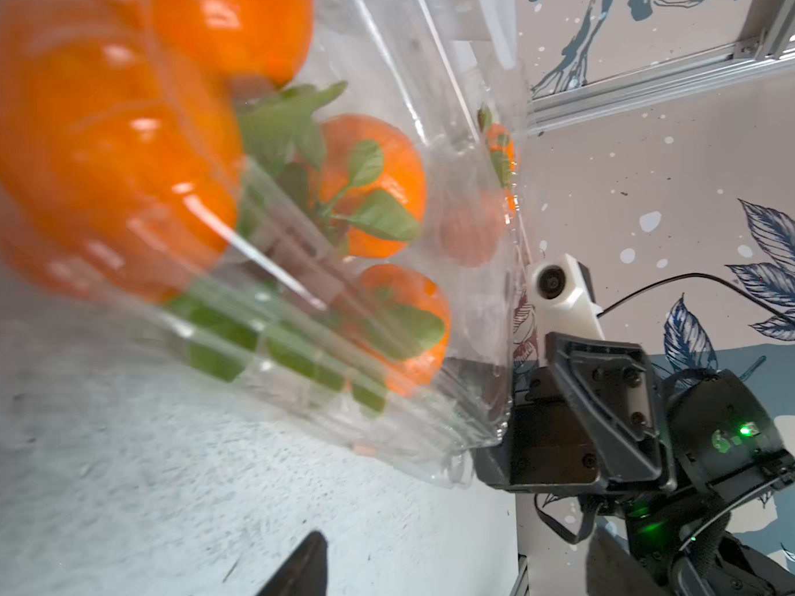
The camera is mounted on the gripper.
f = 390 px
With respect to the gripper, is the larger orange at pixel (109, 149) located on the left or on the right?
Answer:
Left, judging by the image.
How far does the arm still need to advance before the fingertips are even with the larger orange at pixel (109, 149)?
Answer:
It's 1.1 centimetres.
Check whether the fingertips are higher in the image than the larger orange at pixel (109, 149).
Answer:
No.
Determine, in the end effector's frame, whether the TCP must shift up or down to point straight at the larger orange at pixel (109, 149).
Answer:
Move up.
